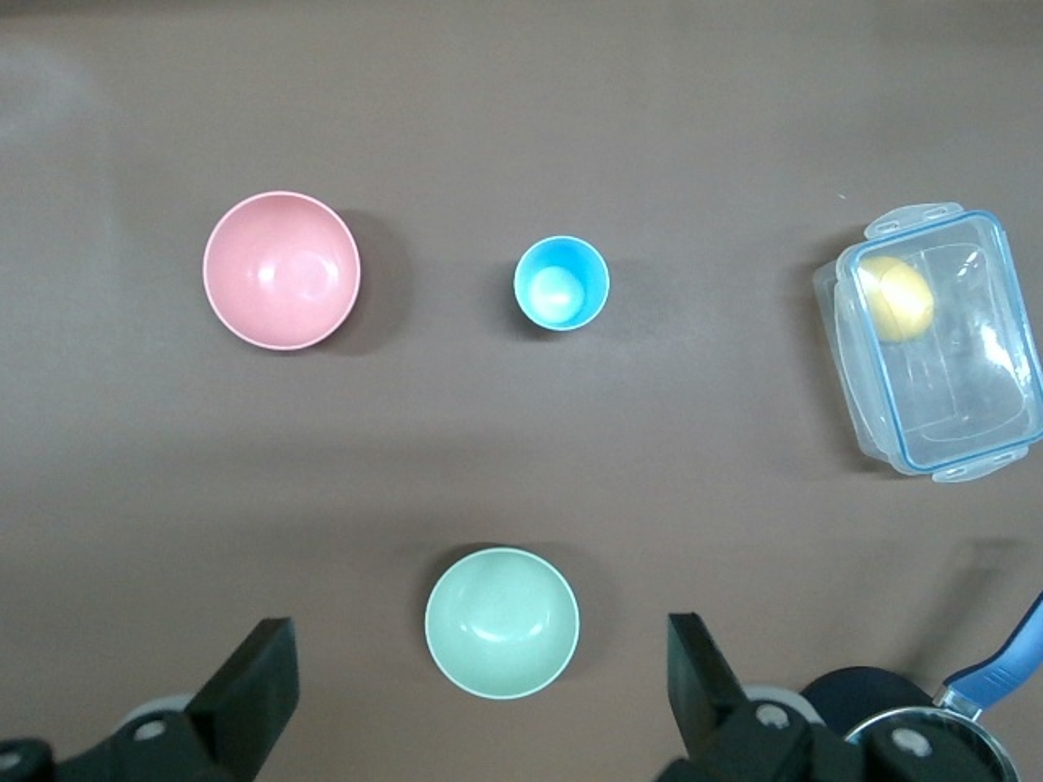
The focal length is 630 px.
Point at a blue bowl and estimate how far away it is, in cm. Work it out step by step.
Pixel: (559, 276)
Opposite edges: (515, 283), (608, 283)
Span in the image = 608 - 515 = 93 px
Real span ≈ 8.2 cm
Depth = focal length * real span / span in the image = 630 * 8.2 / 93 = 55.5 cm
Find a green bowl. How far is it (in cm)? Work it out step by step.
Pixel: (501, 623)
Opposite edges: (426, 623), (579, 623)
Span in the image = 579 - 426 = 153 px
Real span ≈ 14.0 cm
Depth = focal length * real span / span in the image = 630 * 14.0 / 153 = 57.6 cm
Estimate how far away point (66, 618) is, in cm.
60.1
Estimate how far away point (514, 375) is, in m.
0.597
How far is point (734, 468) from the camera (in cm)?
60.1
